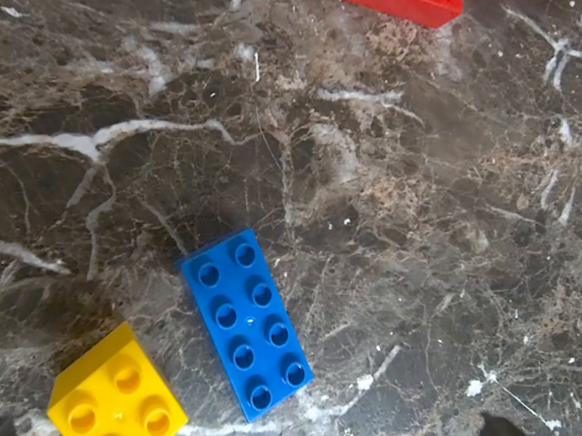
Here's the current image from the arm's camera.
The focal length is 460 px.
Of the yellow brick @ (x=116, y=413) and the blue brick @ (x=226, y=271), the one with the larger depth is the blue brick.
The true length of the blue brick @ (x=226, y=271), not its pixel size, is 2.5 inches.
A gripper closing on the blue brick @ (x=226, y=271) needs an opening of about 1.2 inches.
In the real scene, the blue brick @ (x=226, y=271) and the yellow brick @ (x=116, y=413) are separated by 2.4 inches, point to point.
